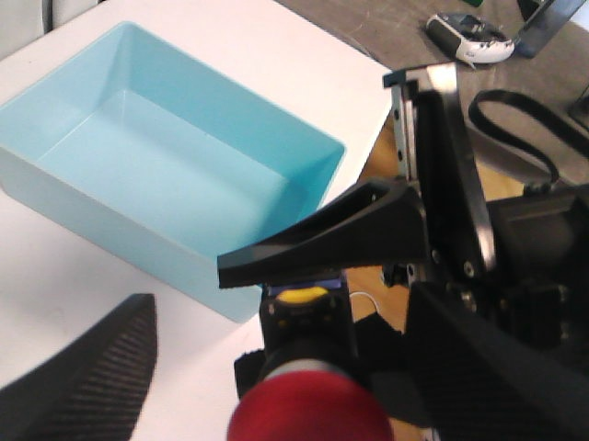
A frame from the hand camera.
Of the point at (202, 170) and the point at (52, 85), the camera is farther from the point at (202, 170).
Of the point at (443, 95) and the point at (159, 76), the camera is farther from the point at (159, 76).
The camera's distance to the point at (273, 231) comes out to 58.1 centimeters.
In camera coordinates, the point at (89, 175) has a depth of 53.2 centimeters.
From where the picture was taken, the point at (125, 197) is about 53.4 centimeters away.
